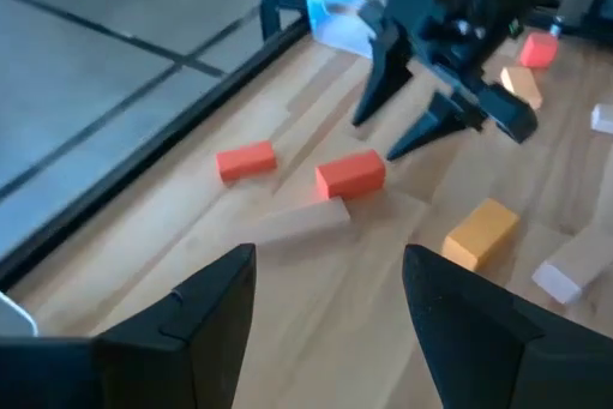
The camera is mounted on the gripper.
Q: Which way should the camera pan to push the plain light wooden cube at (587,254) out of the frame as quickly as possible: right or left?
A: Left
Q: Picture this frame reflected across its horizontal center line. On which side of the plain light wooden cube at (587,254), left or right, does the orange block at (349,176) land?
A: Left
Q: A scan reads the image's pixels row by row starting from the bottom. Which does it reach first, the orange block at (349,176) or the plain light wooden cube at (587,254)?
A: The plain light wooden cube
